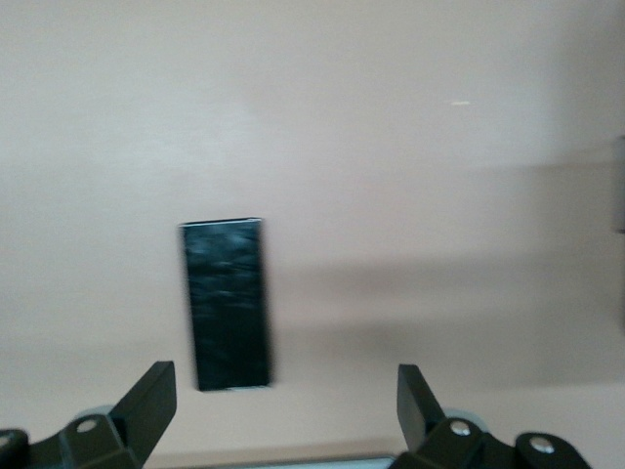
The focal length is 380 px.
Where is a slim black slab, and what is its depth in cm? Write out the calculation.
Location: (222, 248)
Edges: (220, 220), (233, 386)
Size in pixels = sqrt((233 - 220)^2 + (386 - 220)^2) = 167 px
Actual size: about 15.9 cm
Distance = focal length * actual size / size in pixels = 380 * 15.9 / 167 = 36.2 cm
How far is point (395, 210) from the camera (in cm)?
35.0
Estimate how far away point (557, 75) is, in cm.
34.4
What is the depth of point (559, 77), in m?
0.344
